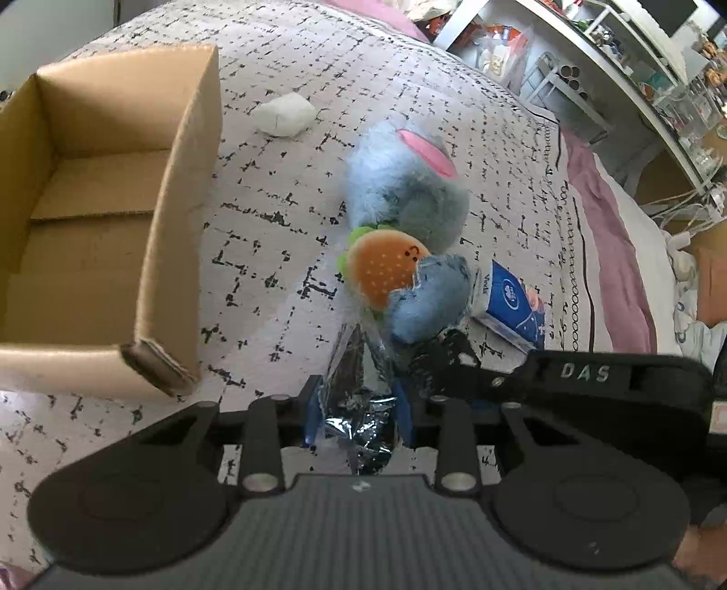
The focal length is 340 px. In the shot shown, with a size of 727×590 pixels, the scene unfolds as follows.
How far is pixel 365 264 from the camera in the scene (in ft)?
0.634

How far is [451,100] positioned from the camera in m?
0.389

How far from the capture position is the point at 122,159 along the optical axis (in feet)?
0.643

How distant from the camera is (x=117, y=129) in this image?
17.9 centimetres

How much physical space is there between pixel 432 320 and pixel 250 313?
103mm

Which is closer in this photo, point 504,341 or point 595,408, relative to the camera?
point 595,408

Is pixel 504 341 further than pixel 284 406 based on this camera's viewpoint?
Yes

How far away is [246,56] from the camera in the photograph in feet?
1.014

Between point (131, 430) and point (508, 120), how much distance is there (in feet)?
1.932

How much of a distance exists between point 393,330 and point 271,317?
7.1cm

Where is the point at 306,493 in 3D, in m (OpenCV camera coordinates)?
(-0.010, 0.036, 0.057)

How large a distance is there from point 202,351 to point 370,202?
0.441ft

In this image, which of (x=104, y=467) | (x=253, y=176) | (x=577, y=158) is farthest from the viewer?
(x=577, y=158)

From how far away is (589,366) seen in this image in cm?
10.1

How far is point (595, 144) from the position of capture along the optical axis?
0.807m

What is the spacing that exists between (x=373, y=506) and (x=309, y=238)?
191 millimetres

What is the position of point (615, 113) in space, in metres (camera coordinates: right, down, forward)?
(0.870, -0.642, 0.761)

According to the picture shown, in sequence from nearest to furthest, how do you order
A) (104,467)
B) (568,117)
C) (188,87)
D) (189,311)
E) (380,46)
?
(104,467), (189,311), (188,87), (380,46), (568,117)

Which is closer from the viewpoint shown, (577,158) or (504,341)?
(504,341)

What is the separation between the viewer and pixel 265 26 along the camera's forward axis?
355mm

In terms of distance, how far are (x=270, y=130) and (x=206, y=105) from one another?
99 millimetres

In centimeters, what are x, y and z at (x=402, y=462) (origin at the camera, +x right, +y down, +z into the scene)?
(2.5, 9.1, 17.8)

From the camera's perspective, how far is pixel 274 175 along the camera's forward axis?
9.32 inches
